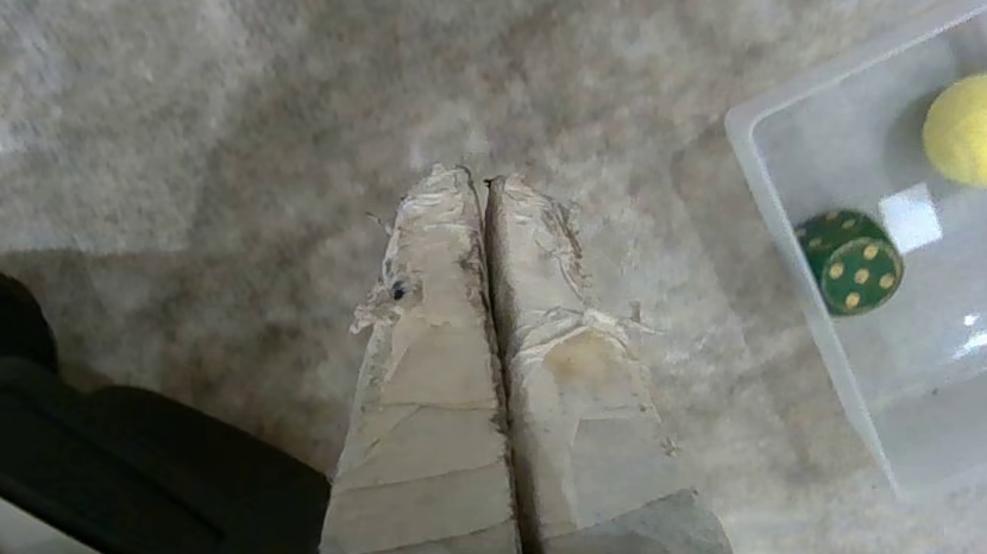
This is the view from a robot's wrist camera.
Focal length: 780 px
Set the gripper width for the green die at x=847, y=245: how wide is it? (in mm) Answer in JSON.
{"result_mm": 47}
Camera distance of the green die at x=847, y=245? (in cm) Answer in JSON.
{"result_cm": 44.6}
